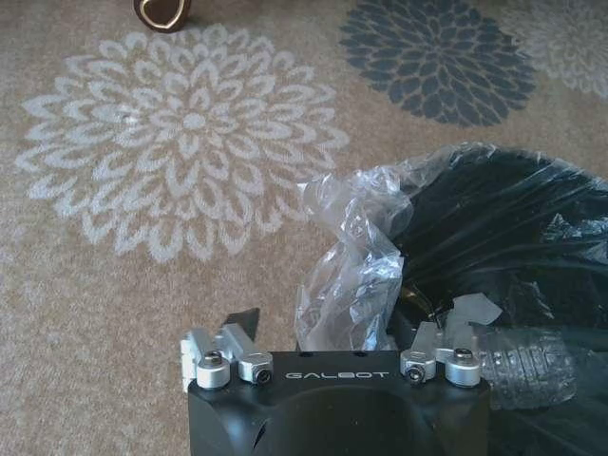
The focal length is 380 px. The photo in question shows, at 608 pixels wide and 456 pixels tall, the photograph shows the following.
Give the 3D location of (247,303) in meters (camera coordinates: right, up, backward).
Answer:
(-0.068, -0.082, -0.438)

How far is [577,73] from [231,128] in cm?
69.0

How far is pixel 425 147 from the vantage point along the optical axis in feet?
1.937

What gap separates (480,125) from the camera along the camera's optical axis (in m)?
0.629

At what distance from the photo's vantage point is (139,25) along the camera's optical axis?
624 mm

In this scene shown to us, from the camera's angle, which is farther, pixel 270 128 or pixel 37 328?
pixel 270 128

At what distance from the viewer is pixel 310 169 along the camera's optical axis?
21.18 inches

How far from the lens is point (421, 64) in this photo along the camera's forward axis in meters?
0.681

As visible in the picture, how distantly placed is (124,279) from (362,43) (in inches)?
22.41

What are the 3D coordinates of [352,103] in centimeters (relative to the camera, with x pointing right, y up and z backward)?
(7.7, 21.3, -61.1)

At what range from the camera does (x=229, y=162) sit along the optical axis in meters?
0.523

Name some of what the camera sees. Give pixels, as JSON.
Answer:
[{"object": "translucent liner", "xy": [353, 266]}]

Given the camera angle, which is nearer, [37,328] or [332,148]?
[37,328]

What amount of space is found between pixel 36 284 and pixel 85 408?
150 mm

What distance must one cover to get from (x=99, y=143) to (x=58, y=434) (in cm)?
35.2

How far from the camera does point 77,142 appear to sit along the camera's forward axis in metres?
0.504

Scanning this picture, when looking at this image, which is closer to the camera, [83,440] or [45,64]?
[83,440]

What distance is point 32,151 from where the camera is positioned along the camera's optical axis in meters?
0.488
